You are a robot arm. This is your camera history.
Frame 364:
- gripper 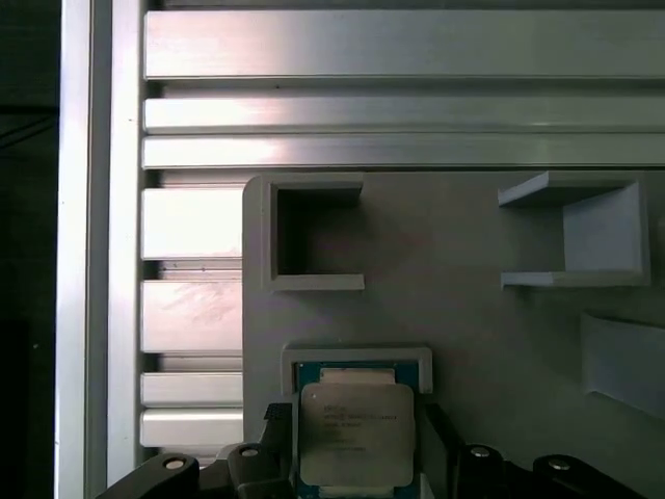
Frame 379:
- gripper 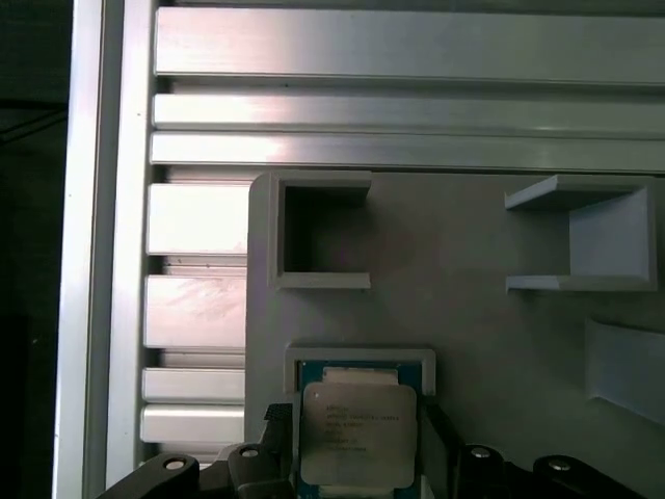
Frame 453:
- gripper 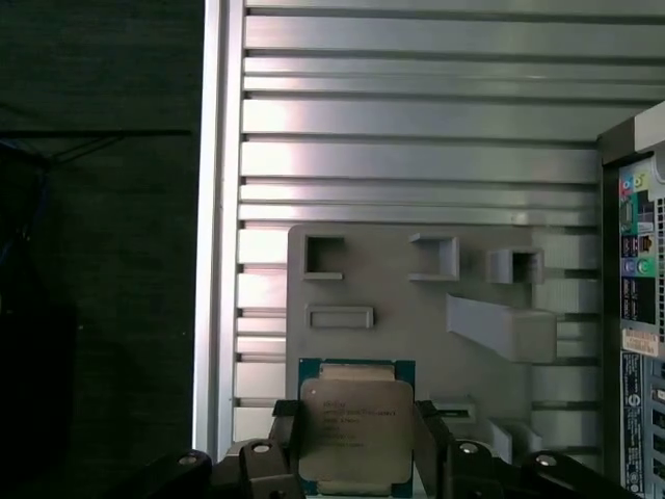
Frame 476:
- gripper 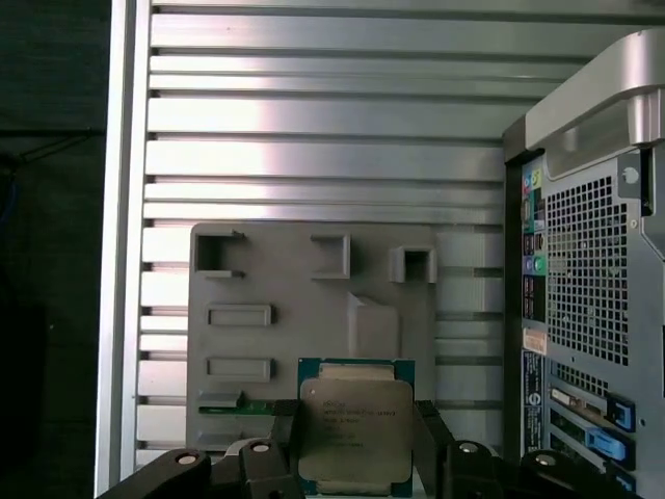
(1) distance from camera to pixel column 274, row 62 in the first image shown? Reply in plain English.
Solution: The distance between the lens and pixel column 274, row 62 in the first image shown is 7.1 inches.
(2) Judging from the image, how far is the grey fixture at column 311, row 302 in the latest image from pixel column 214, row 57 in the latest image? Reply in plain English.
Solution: Measured in 3D, the distance from the grey fixture at column 311, row 302 in the latest image to pixel column 214, row 57 in the latest image is 9.5 inches.
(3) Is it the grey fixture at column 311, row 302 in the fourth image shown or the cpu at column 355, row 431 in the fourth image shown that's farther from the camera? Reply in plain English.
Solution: Checking the grey fixture at column 311, row 302 in the fourth image shown against the cpu at column 355, row 431 in the fourth image shown, the farther from the camera turns out to be the grey fixture.
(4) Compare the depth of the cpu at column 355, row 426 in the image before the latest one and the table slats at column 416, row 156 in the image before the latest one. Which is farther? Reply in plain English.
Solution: Out of the cpu at column 355, row 426 in the image before the latest one and the table slats at column 416, row 156 in the image before the latest one, the one further from the camera is the table slats.
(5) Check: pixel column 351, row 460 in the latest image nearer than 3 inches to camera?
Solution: no
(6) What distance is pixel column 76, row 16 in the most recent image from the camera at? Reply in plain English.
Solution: Relative to the camera, pixel column 76, row 16 in the most recent image sits at a depth of 49.1 inches.
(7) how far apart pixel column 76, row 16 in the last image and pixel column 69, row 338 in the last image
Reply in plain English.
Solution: The straight-line distance between pixel column 76, row 16 in the last image and pixel column 69, row 338 in the last image is 38.4 inches.
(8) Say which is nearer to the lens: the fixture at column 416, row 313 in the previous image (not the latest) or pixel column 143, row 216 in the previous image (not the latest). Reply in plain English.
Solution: Out of the fixture at column 416, row 313 in the previous image (not the latest) and pixel column 143, row 216 in the previous image (not the latest), closest to the camera is the fixture at column 416, row 313 in the previous image (not the latest).
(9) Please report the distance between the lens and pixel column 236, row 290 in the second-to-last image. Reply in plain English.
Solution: The range from the camera to pixel column 236, row 290 in the second-to-last image is 14.7 inches.
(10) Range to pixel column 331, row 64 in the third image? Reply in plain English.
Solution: Seen from the camera, pixel column 331, row 64 in the third image lies at a depth of 15.0 inches.
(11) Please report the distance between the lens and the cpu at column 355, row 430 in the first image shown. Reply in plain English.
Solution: Seen from the camera, the cpu at column 355, row 430 in the first image shown lies at a depth of 5.9 inches.
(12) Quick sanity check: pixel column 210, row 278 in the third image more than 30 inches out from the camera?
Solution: no
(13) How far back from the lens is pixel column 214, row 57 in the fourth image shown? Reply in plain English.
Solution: The distance between the camera and pixel column 214, row 57 in the fourth image shown comes out to 14.9 inches.
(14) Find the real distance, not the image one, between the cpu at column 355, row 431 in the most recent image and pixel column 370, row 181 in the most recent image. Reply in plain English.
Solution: The distance from the cpu at column 355, row 431 in the most recent image to pixel column 370, row 181 in the most recent image is 10.3 inches.
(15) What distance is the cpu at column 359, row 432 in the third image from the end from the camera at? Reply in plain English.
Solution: The cpu at column 359, row 432 in the third image from the end sits 5.9 inches from the camera.
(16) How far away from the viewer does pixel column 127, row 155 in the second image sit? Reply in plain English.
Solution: Pixel column 127, row 155 in the second image sits 7.1 inches from the camera.
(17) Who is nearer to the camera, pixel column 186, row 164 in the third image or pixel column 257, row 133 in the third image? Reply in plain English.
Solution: Weighing pixel column 186, row 164 in the third image against pixel column 257, row 133 in the third image for camera distance, the nearer is pixel column 257, row 133 in the third image.
